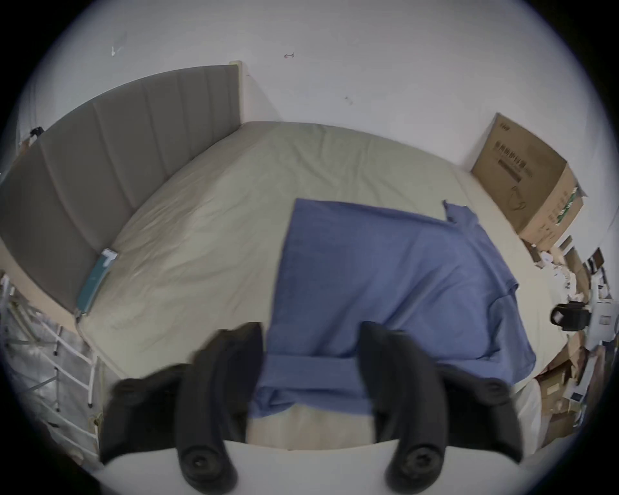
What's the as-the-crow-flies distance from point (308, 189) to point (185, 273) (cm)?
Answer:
~32.6cm
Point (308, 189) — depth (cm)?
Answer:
43.4cm or so.
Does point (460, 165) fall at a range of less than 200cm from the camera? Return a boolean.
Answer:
True
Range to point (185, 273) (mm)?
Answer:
The depth is 268mm.
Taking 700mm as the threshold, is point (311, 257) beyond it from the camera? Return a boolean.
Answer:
False
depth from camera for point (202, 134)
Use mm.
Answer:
I'd estimate 550mm.
